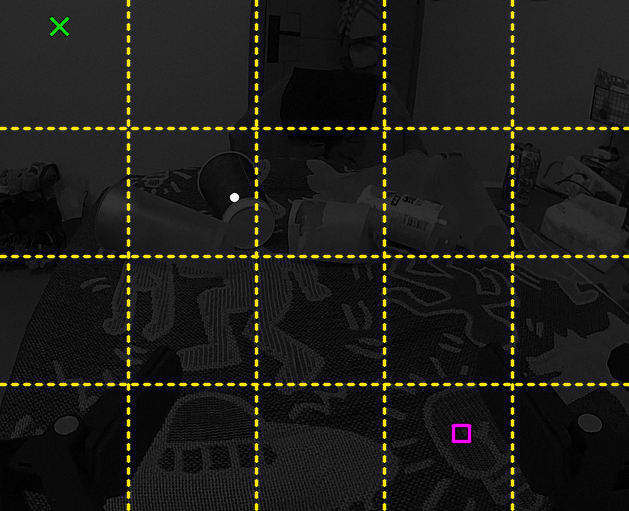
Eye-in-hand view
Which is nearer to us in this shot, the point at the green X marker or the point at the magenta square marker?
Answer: point at the magenta square marker
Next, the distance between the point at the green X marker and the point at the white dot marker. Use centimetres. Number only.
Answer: 169.5
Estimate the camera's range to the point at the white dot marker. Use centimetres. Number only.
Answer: 42.5
